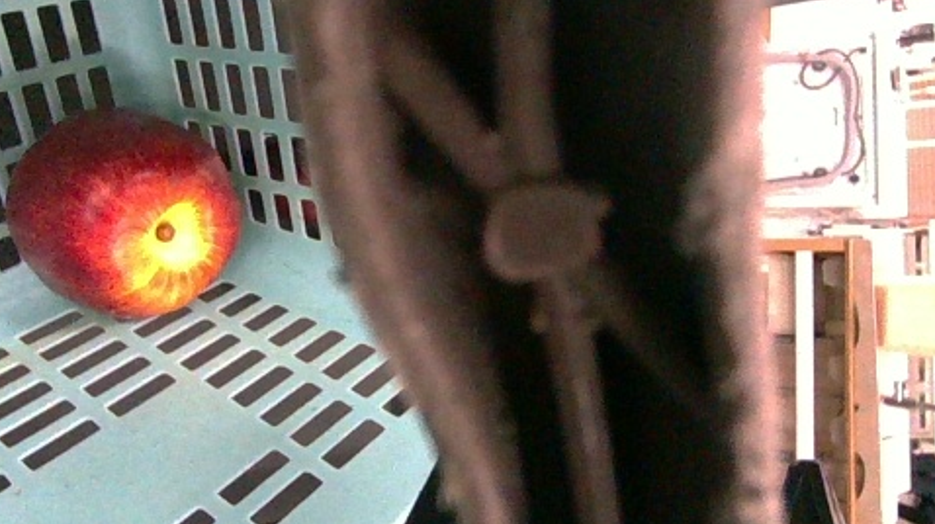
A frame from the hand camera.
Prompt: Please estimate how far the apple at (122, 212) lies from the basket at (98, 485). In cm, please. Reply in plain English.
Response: The direct distance between the apple and the basket works out to 9.1 cm.

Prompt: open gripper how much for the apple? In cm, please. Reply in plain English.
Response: The width of the apple is 8.1 cm.

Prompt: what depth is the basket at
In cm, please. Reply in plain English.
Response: From the viewpoint of this photo, the basket is 24.1 cm away.

